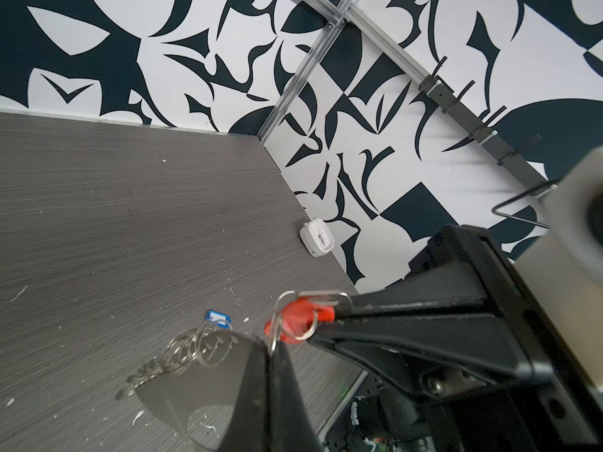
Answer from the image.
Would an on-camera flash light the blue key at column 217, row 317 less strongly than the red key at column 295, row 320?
Yes

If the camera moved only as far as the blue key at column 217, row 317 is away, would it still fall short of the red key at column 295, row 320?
No

